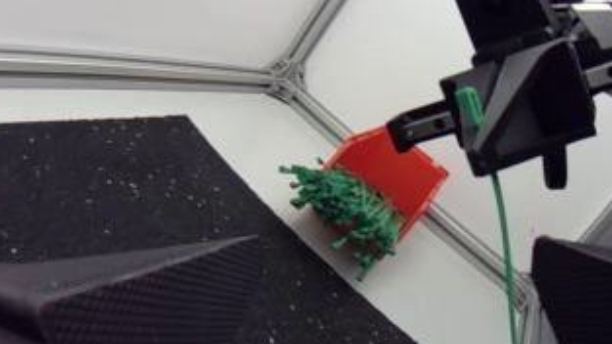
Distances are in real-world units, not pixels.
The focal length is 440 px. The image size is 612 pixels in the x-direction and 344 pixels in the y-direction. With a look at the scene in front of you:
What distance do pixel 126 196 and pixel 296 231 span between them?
0.229m

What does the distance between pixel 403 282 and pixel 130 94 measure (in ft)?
1.598

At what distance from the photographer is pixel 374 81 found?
899 millimetres

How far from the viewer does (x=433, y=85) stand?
0.838 m

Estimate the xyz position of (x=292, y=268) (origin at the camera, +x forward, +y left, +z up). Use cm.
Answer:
(50.3, 1.8, -11.1)

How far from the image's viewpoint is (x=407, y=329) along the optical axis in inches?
20.69

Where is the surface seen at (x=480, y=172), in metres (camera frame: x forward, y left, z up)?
(0.145, -0.060, -0.001)

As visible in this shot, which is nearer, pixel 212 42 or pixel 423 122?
pixel 423 122

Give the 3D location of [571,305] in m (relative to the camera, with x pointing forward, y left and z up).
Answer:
(0.076, -0.053, -0.029)

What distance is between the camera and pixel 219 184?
22.00 inches

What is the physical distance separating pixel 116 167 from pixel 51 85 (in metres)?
0.169

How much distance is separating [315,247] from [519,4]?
1.395 ft

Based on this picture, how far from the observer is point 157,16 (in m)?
0.632

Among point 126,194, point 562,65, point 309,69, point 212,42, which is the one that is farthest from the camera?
point 309,69

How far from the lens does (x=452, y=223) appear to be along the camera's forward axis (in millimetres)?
828

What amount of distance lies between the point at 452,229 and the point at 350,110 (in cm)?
32.8

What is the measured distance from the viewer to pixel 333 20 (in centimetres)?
92.4

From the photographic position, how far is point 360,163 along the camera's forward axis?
73.4 centimetres

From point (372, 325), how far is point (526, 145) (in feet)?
1.204

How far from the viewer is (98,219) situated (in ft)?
1.285

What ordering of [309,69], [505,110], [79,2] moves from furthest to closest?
1. [309,69]
2. [79,2]
3. [505,110]

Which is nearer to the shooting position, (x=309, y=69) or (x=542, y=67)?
(x=542, y=67)

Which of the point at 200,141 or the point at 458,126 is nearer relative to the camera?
the point at 458,126
